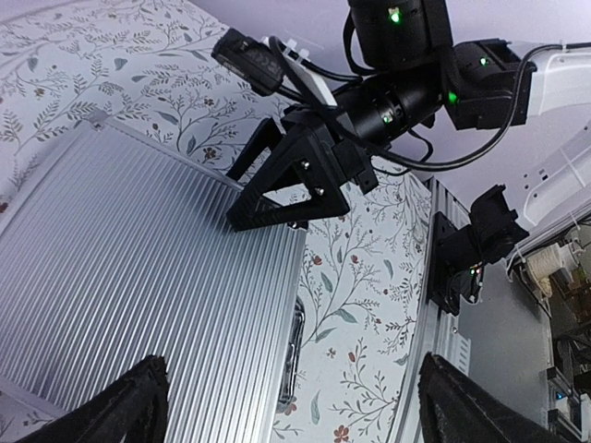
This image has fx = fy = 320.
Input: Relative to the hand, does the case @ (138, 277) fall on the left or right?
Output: left
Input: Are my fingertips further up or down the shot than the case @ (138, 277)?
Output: down
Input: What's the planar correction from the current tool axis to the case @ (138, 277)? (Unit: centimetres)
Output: left 9.8 centimeters, then down 2.6 centimeters
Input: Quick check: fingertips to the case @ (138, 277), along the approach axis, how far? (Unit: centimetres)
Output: 8.5 centimeters
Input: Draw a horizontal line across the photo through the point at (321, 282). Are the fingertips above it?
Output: no
